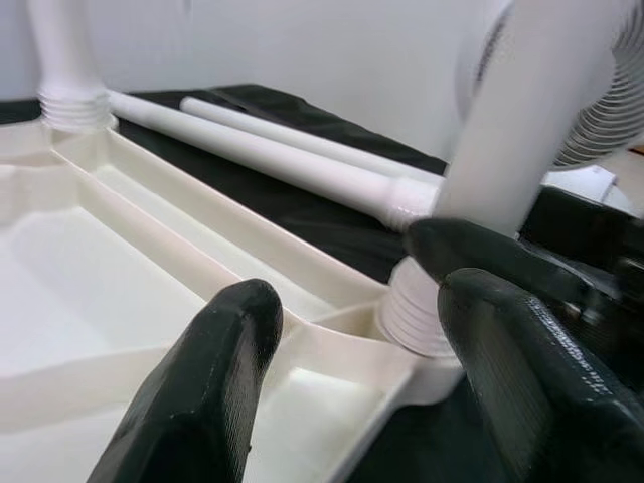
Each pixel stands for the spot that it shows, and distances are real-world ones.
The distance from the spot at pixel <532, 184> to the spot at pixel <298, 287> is 14.5 centimetres.
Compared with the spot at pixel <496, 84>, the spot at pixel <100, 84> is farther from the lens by 17.4 centimetres.
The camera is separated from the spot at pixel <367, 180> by 35.6 centimetres.
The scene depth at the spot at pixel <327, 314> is 23.5 centimetres.
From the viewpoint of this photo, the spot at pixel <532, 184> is 15.8 centimetres away.
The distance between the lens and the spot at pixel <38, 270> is 23.5 centimetres.
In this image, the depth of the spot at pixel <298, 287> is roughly 25.5 centimetres.
